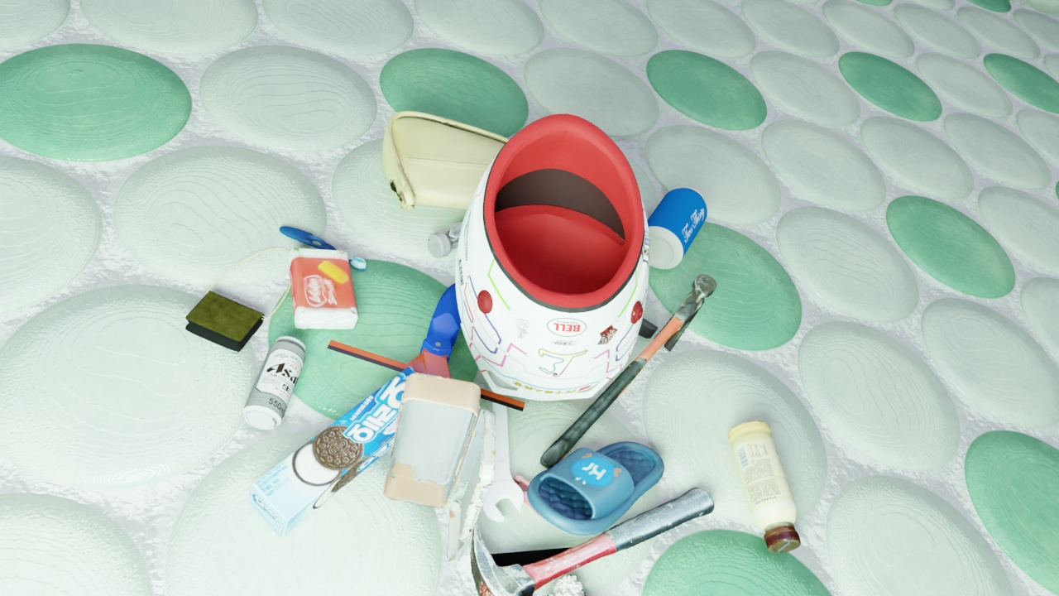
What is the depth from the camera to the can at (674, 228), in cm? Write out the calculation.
Opposite edges: (695, 190), (650, 266)
Actual size parallel to the image plane ≈ 14.1 cm
Size in pixels = √((695 - 650)² + (266 - 190)²) = 88 px
Focal length ≈ 760 px
Distance from the camera = focal length · actual size / size in pixels = 760 · 14.1 / 88 = 121.8 cm
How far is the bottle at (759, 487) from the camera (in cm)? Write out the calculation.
Opposite edges: (745, 422), (788, 551)
Actual size parallel to the image plane ≈ 17.3 cm
Size in pixels = √((788 - 745)² + (551 - 422)²) = 136 px
Distance from the camera = focal length · actual size / size in pixels = 760 · 17.3 / 136 = 96.7 cm
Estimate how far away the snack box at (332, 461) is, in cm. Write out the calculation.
Opposite edges: (252, 502), (413, 371)
Actual size parallel to the image plane ≈ 23.0 cm
Size in pixels = √((413 - 252)² + (502 - 371)²) = 208 px
Distance from the camera = focal length · actual size / size in pixels = 760 · 23.0 / 208 = 84.0 cm
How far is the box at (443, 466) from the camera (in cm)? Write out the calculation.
Opposite edges: (480, 388), (447, 558)
Actual size parallel to the image plane ≈ 17.4 cm
Size in pixels = √((480 - 447)² + (558 - 388)²) = 173 px
Distance from the camera = focal length · actual size / size in pixels = 760 · 17.4 / 173 = 76.4 cm
